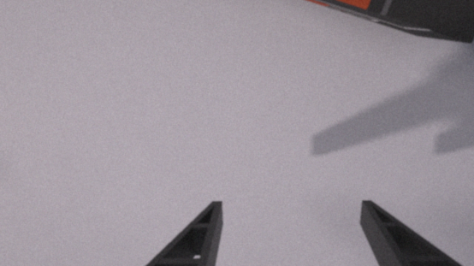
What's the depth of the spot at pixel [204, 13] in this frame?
12.4 centimeters

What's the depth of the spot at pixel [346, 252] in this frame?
16.3 centimeters

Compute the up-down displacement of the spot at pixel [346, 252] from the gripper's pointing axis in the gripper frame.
down 4.2 centimeters

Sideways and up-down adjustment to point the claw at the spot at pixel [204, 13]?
left 3.0 centimeters and up 6.5 centimeters

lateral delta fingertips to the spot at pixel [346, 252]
right 2.9 centimeters

